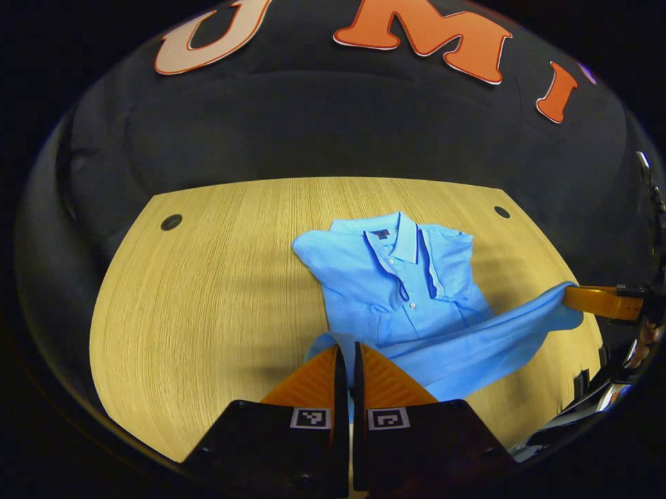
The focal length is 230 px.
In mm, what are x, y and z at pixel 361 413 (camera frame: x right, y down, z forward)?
(10, 76, 66)

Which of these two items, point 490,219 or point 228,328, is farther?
point 490,219

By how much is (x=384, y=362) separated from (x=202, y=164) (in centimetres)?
58.9

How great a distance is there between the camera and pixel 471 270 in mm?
335

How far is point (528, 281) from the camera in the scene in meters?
0.336

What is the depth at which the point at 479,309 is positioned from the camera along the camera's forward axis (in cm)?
29.0

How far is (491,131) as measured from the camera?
0.389m

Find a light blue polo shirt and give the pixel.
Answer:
(404, 283)

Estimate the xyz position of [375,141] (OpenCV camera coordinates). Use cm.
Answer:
(9.4, -28.5, 44.9)

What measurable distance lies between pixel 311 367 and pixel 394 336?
19.4 centimetres

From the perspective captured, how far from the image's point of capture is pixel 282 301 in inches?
12.14

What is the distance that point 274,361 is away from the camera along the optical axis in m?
0.243

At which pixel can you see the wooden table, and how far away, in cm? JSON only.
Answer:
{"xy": [209, 291], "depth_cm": 31.1}

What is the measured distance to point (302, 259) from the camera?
351mm

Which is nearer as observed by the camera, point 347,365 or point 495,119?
point 347,365

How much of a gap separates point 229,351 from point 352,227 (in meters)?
0.317

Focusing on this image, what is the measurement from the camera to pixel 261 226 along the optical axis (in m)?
0.425

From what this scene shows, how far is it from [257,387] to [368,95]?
23.67 inches

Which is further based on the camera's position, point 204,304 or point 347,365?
point 204,304
